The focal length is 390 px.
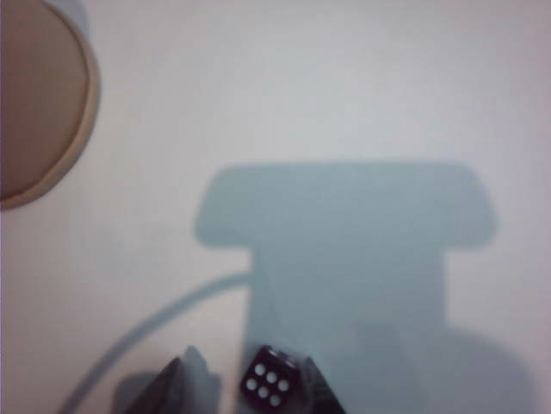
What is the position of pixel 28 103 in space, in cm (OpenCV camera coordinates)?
(-6.5, -2.7, 10.2)

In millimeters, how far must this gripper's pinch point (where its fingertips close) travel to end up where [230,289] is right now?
21

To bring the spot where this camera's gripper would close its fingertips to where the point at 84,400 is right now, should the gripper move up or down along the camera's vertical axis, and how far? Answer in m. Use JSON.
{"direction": "down", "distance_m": 0.018}

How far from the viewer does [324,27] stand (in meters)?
0.120

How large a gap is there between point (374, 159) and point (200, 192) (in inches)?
2.05

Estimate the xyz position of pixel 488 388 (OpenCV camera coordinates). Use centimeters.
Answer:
(5.3, 4.7, 10.1)

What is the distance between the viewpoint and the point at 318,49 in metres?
0.119

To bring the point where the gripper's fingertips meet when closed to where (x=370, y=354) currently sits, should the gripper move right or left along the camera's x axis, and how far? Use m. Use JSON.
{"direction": "right", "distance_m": 0.033}

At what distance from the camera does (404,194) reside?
0.110 meters

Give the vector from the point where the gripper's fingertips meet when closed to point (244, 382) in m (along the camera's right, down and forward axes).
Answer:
(0.000, 0.008, 0.006)

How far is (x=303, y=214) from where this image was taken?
11.2cm

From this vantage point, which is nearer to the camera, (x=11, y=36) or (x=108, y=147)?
(x=11, y=36)

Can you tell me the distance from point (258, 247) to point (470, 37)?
8.7 centimetres

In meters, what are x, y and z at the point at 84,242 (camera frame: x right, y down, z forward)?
(-0.059, 0.011, 0.118)

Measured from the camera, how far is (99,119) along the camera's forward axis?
123mm

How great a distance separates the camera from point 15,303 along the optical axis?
0.117 m

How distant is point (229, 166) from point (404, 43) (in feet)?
0.209

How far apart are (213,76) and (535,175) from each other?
3.82 inches

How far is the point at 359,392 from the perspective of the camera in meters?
0.104

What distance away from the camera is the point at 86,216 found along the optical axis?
11.9 centimetres

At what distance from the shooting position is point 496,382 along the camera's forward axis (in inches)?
3.98

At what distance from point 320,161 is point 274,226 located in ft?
0.076

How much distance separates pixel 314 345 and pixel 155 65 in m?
0.097

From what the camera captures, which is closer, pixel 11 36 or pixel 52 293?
pixel 11 36
